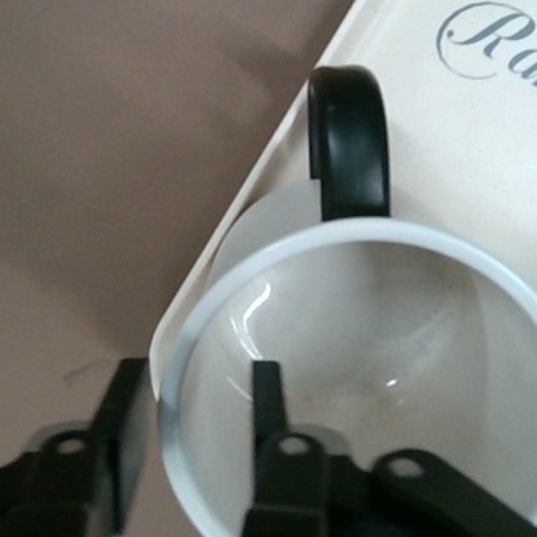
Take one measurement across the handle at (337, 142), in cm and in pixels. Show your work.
Actual span ≈ 1.7 cm
Edges: (310, 144), (386, 140)
Span in pixels = √((386 - 310)² + (144 - 140)²) = 76 px
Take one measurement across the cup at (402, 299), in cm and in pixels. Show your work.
Actual span ≈ 7.1 cm
Edges: (183, 324), (528, 286)
Span in pixels = √((528 - 183)² + (324 - 286)²) = 347 px
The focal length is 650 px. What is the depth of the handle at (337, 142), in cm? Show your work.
Distance = focal length × actual span / span in pixels = 650 × 1.7 / 76 = 14.5 cm
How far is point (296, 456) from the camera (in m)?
0.116
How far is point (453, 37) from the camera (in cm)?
20.8
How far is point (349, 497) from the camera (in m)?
0.110
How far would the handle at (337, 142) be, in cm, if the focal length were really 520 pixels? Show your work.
Distance = focal length × actual span / span in pixels = 520 × 1.7 / 76 = 11.6 cm
